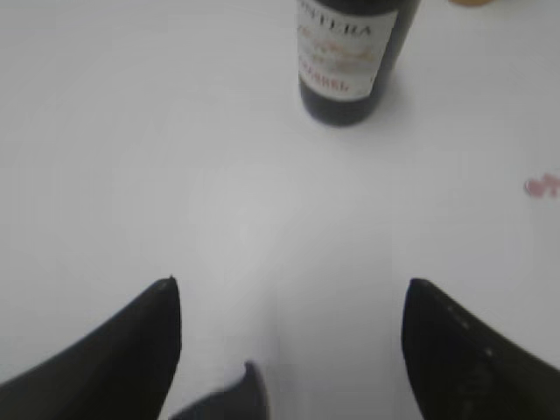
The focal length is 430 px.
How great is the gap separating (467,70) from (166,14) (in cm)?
21.8

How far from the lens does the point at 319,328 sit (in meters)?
0.252

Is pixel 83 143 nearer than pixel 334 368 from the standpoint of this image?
No

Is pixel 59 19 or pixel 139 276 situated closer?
pixel 139 276

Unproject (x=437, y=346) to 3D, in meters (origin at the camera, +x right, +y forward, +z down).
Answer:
(0.034, 0.096, 0.033)

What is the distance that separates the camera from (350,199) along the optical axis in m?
0.273

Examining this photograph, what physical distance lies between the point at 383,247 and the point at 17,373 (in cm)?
22.8

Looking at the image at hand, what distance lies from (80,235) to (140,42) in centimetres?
14.3

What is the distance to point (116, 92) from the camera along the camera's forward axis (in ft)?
0.983

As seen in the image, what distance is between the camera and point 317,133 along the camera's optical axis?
286 millimetres

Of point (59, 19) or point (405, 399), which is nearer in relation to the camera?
point (405, 399)

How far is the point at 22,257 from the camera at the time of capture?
26.9 centimetres

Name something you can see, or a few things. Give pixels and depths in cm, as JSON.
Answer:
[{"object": "red wine", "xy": [350, 57], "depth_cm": 20.4}]

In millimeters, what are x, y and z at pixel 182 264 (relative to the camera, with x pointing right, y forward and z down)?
(-62, 265, 41)

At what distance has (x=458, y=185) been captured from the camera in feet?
0.897

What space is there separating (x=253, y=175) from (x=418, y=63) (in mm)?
139

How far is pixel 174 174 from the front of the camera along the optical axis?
0.923ft

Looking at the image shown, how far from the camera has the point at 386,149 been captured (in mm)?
281
